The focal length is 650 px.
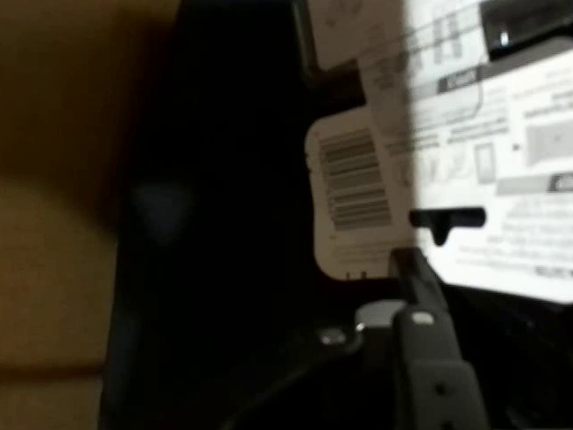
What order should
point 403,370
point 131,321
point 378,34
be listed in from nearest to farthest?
point 403,370
point 378,34
point 131,321

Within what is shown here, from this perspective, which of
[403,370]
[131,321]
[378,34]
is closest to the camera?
[403,370]

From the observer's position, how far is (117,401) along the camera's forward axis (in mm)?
226

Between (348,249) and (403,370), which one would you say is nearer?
(403,370)

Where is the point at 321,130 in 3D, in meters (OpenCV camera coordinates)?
(0.010, -0.024, 0.182)

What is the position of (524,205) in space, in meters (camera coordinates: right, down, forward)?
(0.052, -0.002, 0.138)

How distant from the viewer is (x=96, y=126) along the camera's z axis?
0.705ft

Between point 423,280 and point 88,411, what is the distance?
143 mm

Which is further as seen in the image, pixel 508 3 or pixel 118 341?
pixel 118 341

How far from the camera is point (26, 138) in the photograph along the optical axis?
0.646 feet

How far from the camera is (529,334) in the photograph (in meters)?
0.123

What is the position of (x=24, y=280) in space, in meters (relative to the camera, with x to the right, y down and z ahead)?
(-0.081, 0.020, 0.204)

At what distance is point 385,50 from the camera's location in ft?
0.532

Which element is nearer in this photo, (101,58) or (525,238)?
(525,238)

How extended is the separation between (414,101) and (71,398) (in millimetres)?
154

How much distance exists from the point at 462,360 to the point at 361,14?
3.80 inches

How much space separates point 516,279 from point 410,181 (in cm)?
3.6

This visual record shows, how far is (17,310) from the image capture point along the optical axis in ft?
0.667

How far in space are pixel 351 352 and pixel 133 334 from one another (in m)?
0.126

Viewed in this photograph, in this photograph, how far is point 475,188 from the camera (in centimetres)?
14.7

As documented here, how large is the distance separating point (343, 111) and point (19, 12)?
0.315 ft

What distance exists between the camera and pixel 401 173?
164 mm

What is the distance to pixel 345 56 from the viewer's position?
0.173m
